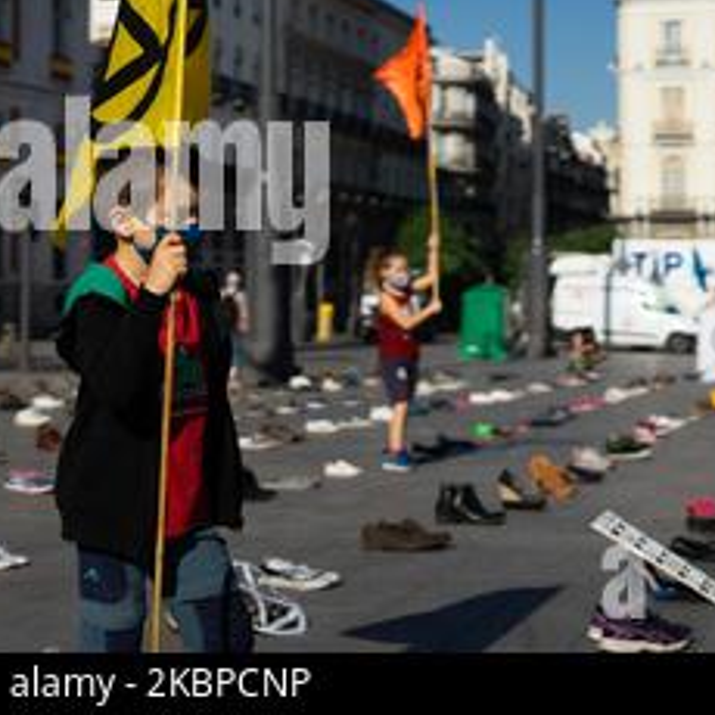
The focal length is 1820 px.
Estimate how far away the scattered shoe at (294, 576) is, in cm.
866.4
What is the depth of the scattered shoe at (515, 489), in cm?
1196.5
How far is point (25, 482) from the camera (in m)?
12.867
